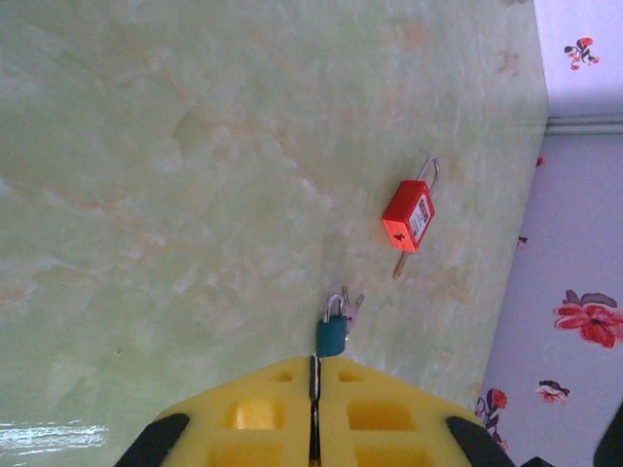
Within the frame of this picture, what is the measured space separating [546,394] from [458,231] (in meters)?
0.400

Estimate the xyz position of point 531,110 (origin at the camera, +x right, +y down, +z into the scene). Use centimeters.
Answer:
(36.3, -20.3, 62.7)

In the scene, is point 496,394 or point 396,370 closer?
point 396,370

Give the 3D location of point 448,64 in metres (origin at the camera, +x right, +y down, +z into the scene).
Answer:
(0.128, -0.158, 0.355)

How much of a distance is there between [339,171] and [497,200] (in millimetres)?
390

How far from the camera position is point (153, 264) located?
0.527 feet

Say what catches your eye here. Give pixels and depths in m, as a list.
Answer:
- key [399, 265]: 0.336 m
- red padlock [409, 216]: 0.293 m
- small teal padlock [331, 336]: 0.255 m

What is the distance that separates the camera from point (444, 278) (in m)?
0.428

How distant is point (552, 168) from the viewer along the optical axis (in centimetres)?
74.7

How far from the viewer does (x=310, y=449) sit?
6.2cm

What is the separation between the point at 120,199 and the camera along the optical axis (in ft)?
0.481

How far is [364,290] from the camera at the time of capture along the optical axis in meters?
0.298

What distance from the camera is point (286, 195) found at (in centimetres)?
21.6

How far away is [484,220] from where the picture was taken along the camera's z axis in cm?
51.3

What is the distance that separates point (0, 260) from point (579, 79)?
2.664ft

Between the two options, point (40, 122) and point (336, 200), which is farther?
point (336, 200)

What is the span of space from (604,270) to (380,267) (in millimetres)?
557

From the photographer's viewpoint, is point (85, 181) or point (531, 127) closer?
point (85, 181)
